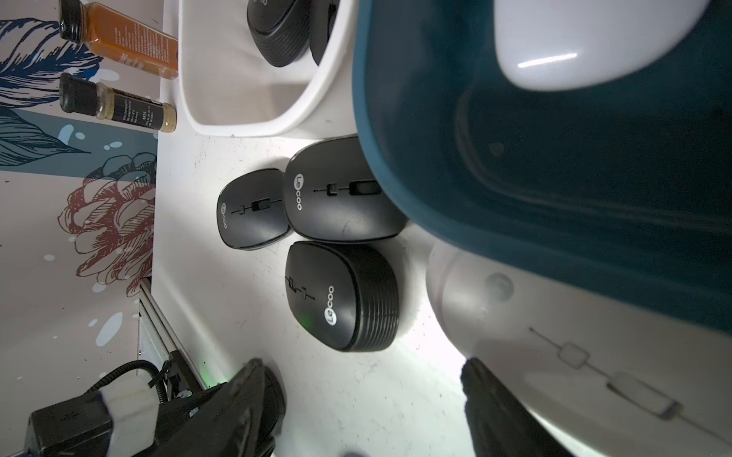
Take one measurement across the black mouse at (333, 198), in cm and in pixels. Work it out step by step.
True size: about 6.4 cm
Edge pixels: (304, 148), (360, 242)
Apparent size = sqrt((360 - 304)^2 + (242 - 148)^2) = 109 px
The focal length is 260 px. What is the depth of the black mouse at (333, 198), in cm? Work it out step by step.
Distance from the camera = focal length * true size / apparent size = 260 * 6.4 / 109 = 15.3 cm
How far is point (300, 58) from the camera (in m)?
0.194
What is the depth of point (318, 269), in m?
0.152
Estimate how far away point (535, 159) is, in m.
0.104
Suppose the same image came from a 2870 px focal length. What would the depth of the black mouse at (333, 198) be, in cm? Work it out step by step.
Distance from the camera = focal length * true size / apparent size = 2870 * 6.4 / 109 = 168.5 cm
